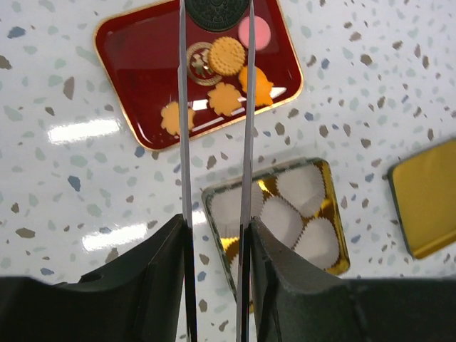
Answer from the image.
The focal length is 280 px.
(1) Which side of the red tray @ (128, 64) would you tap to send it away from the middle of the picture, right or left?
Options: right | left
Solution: right
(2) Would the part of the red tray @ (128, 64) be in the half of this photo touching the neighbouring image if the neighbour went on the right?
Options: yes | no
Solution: no
